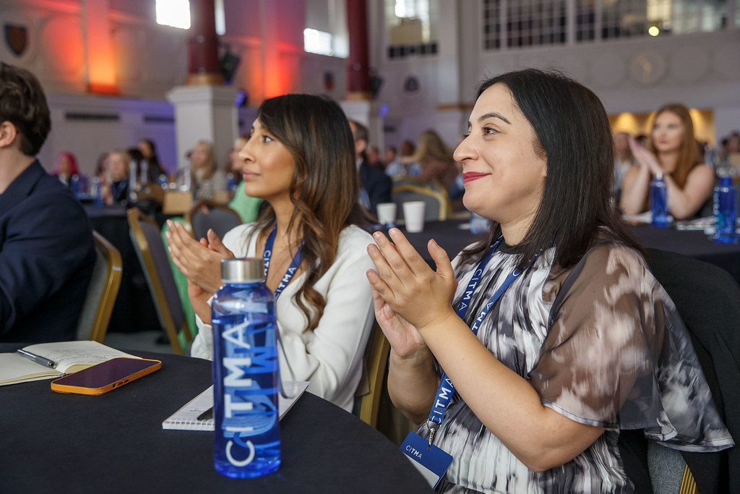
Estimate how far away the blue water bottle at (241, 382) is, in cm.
68.8
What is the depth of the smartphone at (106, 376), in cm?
103.3
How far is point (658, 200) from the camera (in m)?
2.941
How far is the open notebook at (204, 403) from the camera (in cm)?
87.1
